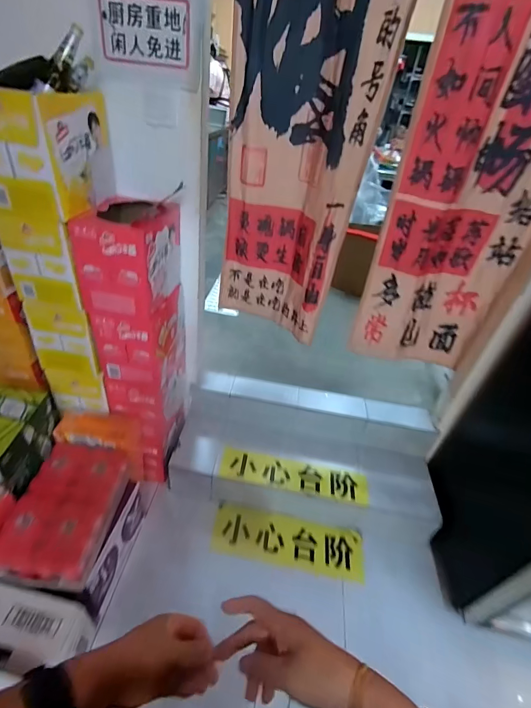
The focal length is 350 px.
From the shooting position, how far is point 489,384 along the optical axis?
55.68 inches

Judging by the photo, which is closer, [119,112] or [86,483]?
[119,112]

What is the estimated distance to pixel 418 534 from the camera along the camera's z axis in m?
1.61

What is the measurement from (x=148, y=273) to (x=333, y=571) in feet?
4.57

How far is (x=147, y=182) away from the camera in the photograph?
3.679 ft

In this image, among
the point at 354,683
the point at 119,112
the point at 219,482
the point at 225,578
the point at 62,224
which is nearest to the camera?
the point at 354,683

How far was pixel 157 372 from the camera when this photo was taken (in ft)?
4.11

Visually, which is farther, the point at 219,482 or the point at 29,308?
the point at 219,482

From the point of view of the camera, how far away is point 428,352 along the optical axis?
165.6 cm

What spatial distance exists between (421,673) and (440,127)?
1.85 m

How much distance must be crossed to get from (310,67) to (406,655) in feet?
6.66

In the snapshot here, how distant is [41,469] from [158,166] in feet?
3.65

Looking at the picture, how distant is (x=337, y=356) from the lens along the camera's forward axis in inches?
82.05

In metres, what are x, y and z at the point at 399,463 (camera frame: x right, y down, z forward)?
(0.621, 0.514, 1.707)

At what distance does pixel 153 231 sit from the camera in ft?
3.24

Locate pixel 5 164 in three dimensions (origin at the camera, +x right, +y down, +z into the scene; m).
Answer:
(-0.646, -0.468, 0.831)

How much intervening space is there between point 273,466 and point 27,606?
0.97 m

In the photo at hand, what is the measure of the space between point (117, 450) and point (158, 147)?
1.04 m

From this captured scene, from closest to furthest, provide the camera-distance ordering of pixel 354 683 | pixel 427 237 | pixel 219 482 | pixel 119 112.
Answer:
pixel 354 683
pixel 119 112
pixel 427 237
pixel 219 482

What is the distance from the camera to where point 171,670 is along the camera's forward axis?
0.38 m

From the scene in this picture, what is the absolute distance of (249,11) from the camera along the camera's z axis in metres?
0.95

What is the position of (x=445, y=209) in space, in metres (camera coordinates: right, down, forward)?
(0.579, -0.474, 1.196)
